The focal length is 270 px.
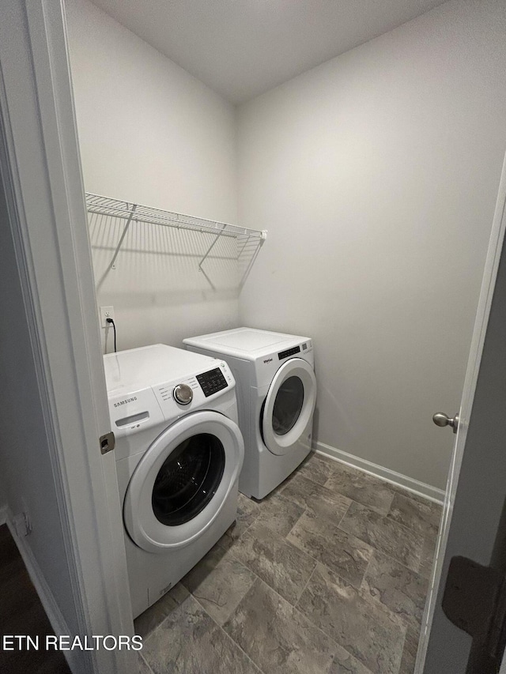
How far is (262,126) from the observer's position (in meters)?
1.96

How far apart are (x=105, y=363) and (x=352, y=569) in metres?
1.51

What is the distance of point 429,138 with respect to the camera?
55.2 inches

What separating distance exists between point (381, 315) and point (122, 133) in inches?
71.0

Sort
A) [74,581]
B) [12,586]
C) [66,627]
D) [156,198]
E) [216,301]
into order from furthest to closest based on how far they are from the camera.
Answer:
[216,301] > [156,198] > [12,586] > [66,627] > [74,581]

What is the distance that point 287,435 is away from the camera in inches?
70.6

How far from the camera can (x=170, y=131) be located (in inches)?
67.3

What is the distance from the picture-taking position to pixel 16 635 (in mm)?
1039

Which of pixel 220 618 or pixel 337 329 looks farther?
pixel 337 329

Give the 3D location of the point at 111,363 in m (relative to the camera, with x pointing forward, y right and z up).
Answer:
(1.34, -0.69, -0.13)

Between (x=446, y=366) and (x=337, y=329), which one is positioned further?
(x=337, y=329)

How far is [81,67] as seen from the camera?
1319 mm

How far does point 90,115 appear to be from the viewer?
138cm

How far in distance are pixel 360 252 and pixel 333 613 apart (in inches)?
70.0

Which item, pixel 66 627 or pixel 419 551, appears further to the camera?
pixel 419 551

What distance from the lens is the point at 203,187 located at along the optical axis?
1950 mm

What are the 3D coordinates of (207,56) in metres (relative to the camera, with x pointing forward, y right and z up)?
(1.60, -0.27, 1.64)

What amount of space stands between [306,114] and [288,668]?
270cm

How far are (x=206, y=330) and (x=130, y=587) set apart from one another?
149 centimetres

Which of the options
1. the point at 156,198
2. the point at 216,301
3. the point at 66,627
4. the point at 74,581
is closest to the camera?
the point at 74,581

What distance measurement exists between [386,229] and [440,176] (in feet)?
1.09

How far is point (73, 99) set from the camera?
564 millimetres

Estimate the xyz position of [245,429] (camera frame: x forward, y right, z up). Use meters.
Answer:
(1.55, -0.04, -0.52)
